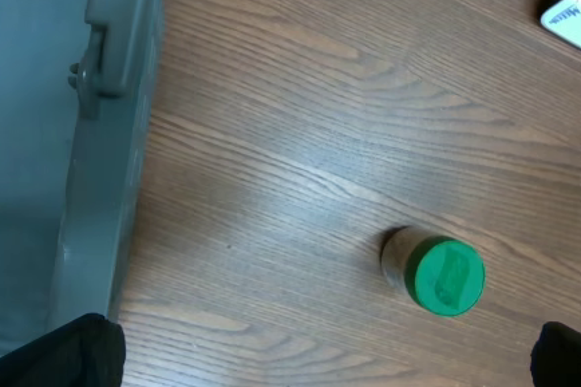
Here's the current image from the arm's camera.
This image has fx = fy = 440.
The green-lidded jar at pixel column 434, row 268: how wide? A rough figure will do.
6 cm

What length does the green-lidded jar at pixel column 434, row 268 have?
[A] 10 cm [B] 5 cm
[A]

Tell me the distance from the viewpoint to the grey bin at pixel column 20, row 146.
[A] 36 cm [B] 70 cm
[A]

